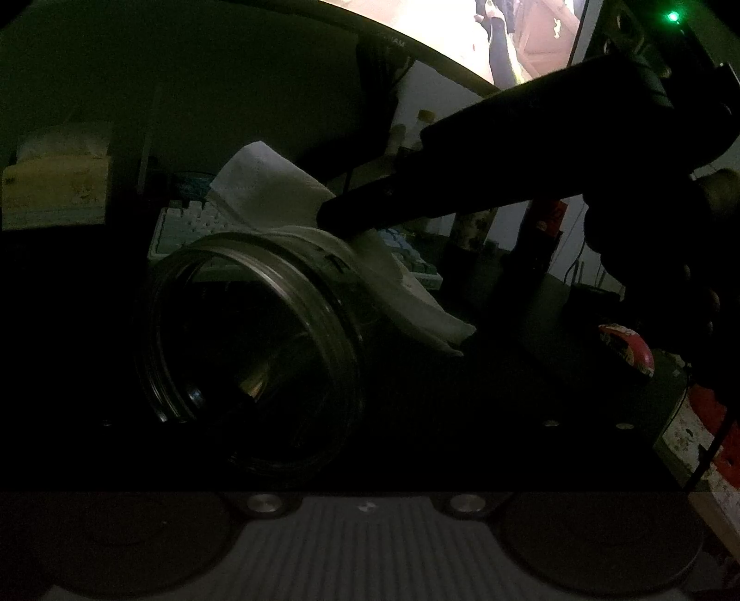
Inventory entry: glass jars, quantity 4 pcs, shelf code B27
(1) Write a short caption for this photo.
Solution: A clear glass jar lies on its side on a dark desk, with a white tissue against it and a keyboard behind.
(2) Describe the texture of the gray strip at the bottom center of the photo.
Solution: Ribbed with narrow parallel lines
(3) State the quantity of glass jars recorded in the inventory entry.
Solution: The recorded quantity of glass jars is 4 pcs.
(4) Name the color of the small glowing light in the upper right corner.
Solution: The small glowing light is green.
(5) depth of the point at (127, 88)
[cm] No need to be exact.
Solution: 35 cm
